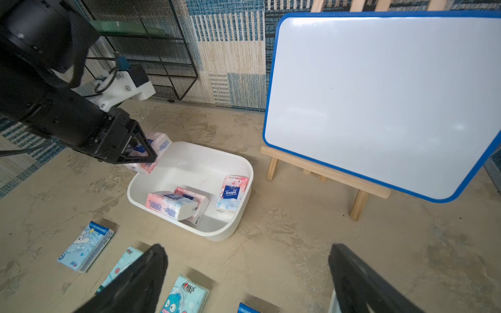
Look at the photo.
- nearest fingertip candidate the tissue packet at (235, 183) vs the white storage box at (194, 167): The tissue packet.
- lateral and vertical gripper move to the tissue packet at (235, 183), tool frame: Left by 28 mm, down by 133 mm.
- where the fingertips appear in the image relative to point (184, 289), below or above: Above.
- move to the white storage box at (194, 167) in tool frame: Left by 143 mm, down by 145 mm, forward by 332 mm.
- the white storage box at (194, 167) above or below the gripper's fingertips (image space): Above.
